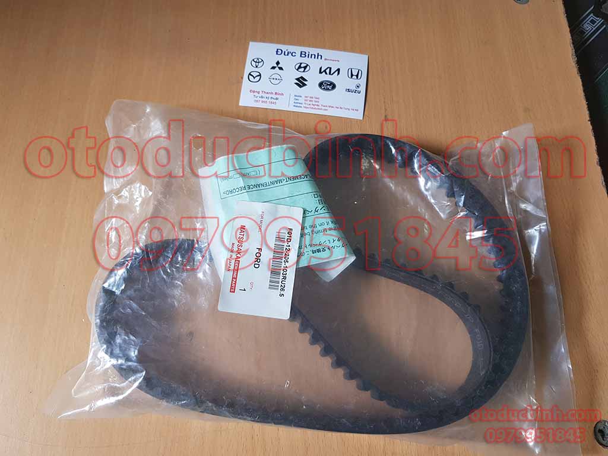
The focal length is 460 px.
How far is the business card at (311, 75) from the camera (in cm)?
33.7
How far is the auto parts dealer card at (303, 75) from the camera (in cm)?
33.7
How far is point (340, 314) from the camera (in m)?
0.27
